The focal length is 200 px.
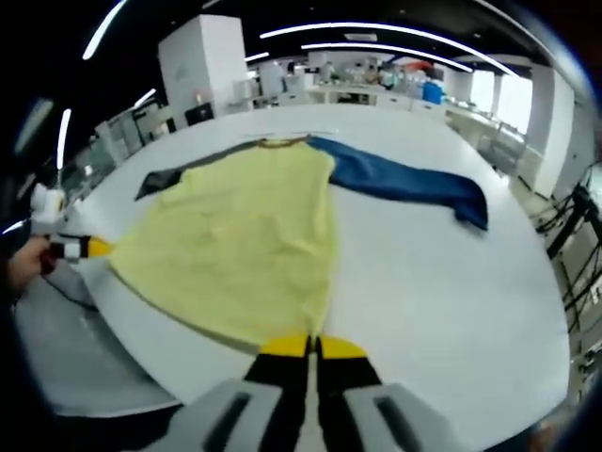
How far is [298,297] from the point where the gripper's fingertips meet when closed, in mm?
35

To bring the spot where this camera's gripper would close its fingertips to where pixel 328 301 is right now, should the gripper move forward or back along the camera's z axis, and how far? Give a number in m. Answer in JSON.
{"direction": "forward", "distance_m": 0.024}

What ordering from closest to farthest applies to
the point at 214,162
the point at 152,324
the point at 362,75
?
the point at 152,324 < the point at 214,162 < the point at 362,75

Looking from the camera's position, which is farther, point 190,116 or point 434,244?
point 190,116

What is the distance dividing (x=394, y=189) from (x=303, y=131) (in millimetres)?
353

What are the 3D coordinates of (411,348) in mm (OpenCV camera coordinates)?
(76, 80, 118)

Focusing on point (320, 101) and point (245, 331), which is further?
point (320, 101)

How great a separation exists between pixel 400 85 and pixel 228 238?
212.69 inches

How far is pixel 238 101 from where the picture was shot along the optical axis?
2.204 m

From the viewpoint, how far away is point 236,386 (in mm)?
54

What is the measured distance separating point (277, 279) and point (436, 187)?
25.7cm

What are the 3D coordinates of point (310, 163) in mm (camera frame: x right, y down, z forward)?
(2, -132, 315)

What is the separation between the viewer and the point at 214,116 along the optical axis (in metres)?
2.175

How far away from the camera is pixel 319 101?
7.357 ft

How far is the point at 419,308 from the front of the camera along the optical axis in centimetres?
13.6

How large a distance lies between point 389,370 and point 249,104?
3.566 metres

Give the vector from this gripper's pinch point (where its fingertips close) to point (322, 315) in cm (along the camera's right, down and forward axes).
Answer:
(-0.2, 0.1, 1.5)

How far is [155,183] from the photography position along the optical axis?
0.360m

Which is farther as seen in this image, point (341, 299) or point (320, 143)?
point (320, 143)

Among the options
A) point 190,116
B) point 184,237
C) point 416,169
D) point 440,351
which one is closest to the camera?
point 440,351

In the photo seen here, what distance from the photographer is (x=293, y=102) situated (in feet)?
6.503

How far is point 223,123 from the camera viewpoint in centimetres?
76.9

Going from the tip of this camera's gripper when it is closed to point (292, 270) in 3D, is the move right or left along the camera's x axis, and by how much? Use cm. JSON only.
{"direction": "left", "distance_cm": 2.7}

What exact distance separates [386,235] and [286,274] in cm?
10.5

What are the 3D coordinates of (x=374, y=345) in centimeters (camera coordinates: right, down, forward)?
(4.8, 7.6, 12.6)

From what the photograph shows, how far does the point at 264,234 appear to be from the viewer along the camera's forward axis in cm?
20.8

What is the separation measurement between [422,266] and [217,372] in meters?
0.201
